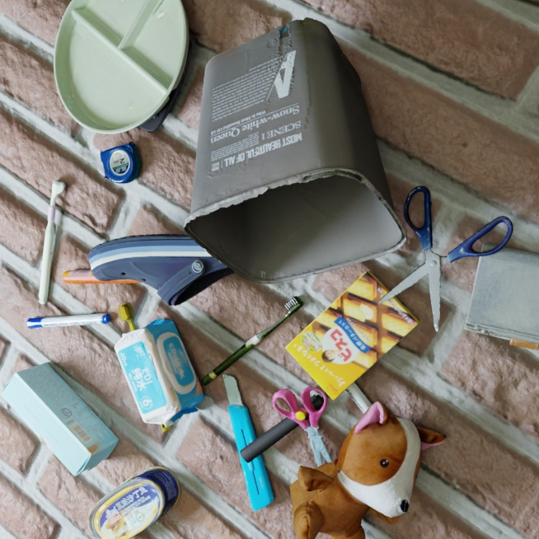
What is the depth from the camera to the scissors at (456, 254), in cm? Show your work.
Opposite edges: (424, 186), (381, 302)
Physical size across the line of sight ≈ 14.1 cm
Size in the image = √((424 - 381)² + (302 - 186)²) = 124 px
Focal length ≈ 760 px
Distance = focal length · physical size / size in the image = 760 · 14.1 / 124 = 86.4 cm
